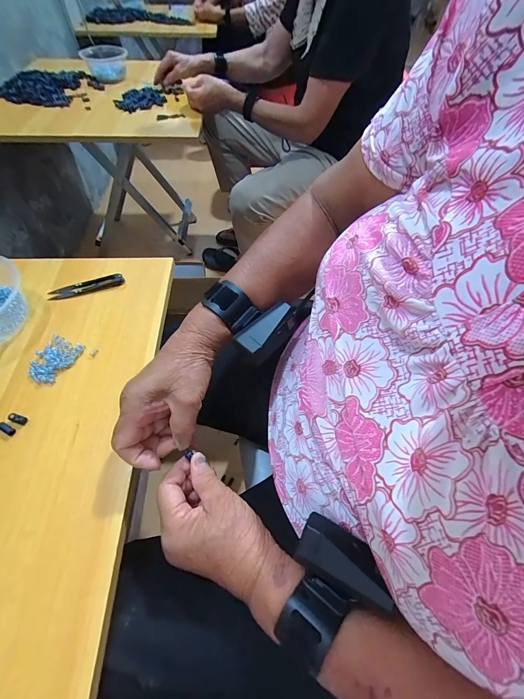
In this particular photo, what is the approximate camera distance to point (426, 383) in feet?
0.535

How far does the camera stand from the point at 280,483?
0.290 m

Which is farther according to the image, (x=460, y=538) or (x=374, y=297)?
(x=374, y=297)

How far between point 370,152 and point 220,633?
15.81 inches

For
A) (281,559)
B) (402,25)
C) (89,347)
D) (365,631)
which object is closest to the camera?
(365,631)

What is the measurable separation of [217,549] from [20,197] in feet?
3.673

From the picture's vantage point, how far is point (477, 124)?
0.553 feet

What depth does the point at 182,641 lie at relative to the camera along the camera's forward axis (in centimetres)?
24.6

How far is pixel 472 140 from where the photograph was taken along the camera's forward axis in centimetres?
17.1

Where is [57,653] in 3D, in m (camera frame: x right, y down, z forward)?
(-0.156, 0.232, 0.234)

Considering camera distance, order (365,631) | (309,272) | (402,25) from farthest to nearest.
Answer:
(402,25) > (309,272) > (365,631)

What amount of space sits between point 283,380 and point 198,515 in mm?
146

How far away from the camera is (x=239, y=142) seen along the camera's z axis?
1003 mm

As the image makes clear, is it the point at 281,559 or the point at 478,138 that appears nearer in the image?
the point at 478,138

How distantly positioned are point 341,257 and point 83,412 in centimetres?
30.9

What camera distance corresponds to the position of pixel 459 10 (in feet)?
0.596

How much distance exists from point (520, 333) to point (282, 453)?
208 mm

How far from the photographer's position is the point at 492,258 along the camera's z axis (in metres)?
0.144

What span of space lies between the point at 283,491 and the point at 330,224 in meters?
0.271

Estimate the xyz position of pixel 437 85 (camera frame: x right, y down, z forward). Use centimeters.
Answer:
(11.1, -16.6, 19.3)

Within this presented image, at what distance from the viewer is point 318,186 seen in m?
0.318

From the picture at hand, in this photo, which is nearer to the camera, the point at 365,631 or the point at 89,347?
the point at 365,631

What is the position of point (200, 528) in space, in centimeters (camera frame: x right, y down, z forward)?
(-5.1, 14.8, 25.3)
